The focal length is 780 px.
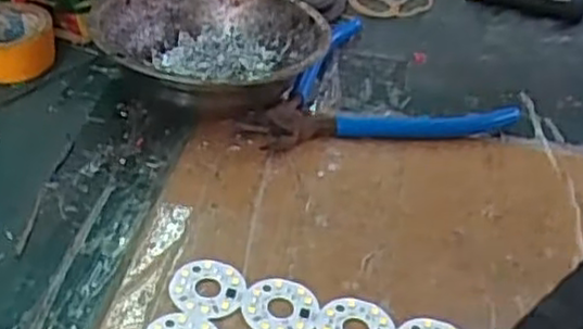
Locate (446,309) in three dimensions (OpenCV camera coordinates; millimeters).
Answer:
(63, 60, 326)

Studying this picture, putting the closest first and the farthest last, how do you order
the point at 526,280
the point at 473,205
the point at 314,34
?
the point at 526,280 → the point at 473,205 → the point at 314,34

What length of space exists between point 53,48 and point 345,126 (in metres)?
0.179

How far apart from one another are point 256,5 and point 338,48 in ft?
0.193

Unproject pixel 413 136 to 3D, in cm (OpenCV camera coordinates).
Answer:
(6.4, -1.5, 41.9)

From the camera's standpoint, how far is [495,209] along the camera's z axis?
1.251ft

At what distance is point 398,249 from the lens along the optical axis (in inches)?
13.92

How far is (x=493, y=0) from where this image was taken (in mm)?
558

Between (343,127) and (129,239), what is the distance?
0.432ft

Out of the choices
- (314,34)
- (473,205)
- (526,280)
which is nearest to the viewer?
(526,280)

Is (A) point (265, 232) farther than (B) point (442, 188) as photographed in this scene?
No

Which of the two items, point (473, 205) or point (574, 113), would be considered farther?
point (574, 113)

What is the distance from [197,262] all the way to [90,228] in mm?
55

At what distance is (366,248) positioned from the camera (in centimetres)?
35.2

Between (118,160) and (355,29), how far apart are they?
0.633 feet

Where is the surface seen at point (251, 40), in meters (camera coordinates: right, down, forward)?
(-0.024, -0.075, 0.472)

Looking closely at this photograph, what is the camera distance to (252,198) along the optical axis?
0.370 meters

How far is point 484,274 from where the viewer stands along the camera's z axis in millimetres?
346

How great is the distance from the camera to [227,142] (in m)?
0.400

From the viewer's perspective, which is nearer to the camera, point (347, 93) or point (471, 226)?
point (471, 226)

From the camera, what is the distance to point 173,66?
0.441m

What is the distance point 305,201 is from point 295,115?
0.190ft

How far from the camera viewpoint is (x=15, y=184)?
0.363m
